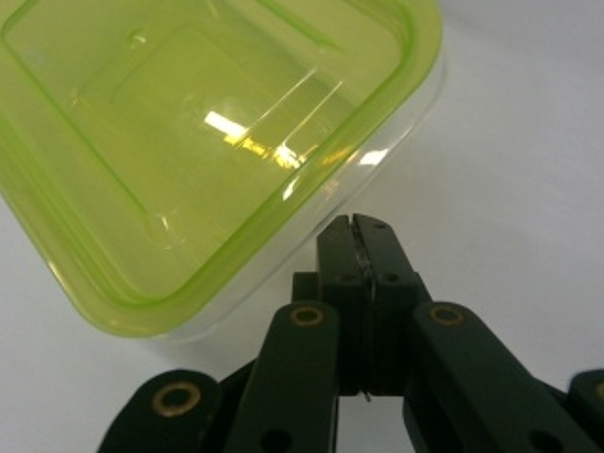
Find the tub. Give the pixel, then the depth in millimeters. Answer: [172, 142], 177 mm
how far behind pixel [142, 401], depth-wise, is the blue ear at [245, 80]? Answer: No blue ear visible
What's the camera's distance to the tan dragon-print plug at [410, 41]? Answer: Tan dragon-print plug not found
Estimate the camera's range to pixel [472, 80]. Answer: 148 mm
